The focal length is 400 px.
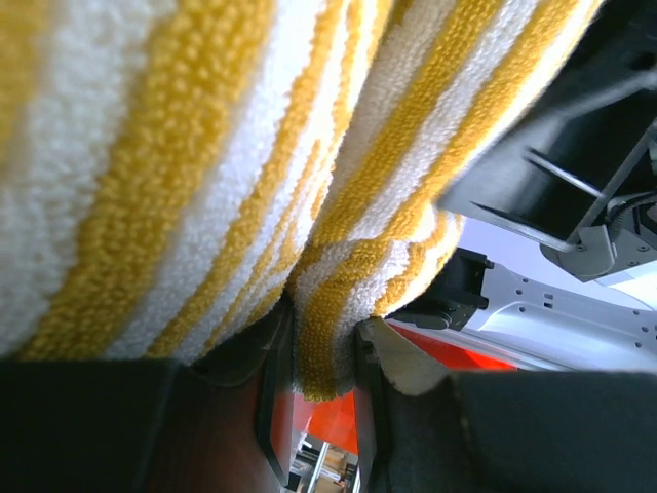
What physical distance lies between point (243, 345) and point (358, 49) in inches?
2.57

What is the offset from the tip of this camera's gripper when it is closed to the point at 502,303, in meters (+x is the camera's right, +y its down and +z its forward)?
(0.175, 0.034, 0.250)

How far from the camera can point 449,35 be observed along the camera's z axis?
0.078 metres

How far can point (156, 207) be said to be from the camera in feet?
0.178

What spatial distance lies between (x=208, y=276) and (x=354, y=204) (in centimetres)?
4.9

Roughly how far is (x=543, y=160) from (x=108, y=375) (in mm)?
140

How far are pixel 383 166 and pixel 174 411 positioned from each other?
0.262ft

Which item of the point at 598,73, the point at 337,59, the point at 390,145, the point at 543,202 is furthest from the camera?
the point at 543,202

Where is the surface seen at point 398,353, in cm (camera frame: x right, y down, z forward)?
(1.5, 2.3, 8.8)

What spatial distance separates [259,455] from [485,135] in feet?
0.269

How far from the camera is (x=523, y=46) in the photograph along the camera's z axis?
0.081 m

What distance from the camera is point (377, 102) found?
0.298ft

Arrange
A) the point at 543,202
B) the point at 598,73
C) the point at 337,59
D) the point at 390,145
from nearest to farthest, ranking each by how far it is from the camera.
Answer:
1. the point at 337,59
2. the point at 390,145
3. the point at 598,73
4. the point at 543,202

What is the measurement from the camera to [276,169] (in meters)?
0.070

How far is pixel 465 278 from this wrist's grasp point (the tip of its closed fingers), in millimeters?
297

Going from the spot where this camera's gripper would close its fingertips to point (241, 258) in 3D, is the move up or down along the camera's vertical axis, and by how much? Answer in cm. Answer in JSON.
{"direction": "up", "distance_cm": 1.8}

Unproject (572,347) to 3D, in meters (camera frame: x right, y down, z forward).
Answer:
(0.246, 0.099, 0.402)

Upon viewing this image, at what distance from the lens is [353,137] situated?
9.9 cm

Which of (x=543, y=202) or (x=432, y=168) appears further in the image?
(x=543, y=202)

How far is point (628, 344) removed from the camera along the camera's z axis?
378mm

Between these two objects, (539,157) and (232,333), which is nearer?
(232,333)

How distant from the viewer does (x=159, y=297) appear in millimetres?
64

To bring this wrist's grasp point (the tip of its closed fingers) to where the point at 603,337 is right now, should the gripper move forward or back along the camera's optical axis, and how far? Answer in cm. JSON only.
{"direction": "forward", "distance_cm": 23.4}

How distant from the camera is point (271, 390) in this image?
0.211 ft

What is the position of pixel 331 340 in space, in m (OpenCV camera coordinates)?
(0.000, 0.027, 0.118)
